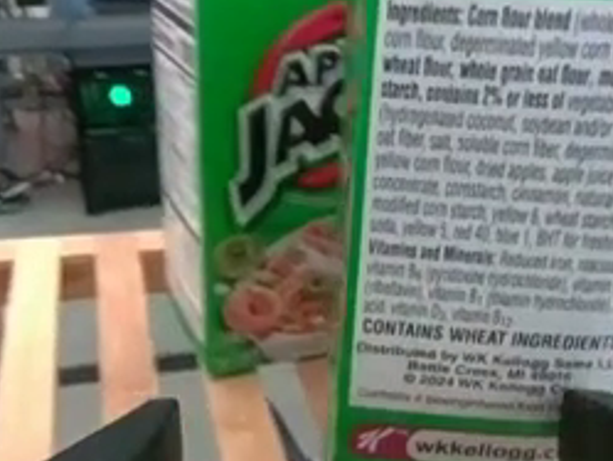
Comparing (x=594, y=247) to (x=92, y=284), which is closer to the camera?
(x=594, y=247)

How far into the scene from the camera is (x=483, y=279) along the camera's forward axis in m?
0.110

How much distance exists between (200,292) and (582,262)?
10.8cm

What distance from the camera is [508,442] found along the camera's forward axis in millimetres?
120

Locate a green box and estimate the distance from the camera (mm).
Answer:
[523, 287], 109 mm

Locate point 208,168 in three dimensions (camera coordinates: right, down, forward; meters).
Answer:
(-0.022, -0.013, 0.179)

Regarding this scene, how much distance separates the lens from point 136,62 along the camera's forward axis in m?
2.069

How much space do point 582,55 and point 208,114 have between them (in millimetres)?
95

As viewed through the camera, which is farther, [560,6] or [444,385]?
[444,385]

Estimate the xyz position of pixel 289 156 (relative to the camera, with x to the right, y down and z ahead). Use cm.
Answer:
(-0.4, -1.6, 18.2)

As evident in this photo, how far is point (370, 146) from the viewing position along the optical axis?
0.341 ft

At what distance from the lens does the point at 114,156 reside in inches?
83.50

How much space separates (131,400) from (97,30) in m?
1.978

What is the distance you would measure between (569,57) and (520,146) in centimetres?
1.2

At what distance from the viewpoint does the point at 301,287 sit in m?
0.198

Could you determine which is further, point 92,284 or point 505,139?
point 92,284

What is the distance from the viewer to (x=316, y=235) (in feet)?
0.632

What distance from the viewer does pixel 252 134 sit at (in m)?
0.178
